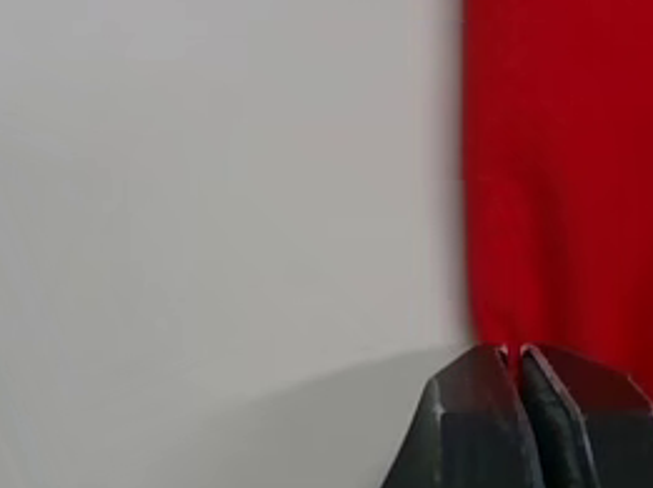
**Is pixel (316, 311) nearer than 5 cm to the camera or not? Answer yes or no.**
No.

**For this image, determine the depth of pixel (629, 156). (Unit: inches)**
4.5 in.

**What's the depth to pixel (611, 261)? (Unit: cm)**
10.5 cm.

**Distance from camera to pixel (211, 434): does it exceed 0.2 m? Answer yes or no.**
No.

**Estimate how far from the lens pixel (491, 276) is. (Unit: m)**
0.105 m.

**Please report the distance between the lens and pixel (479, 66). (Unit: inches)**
4.8 in.

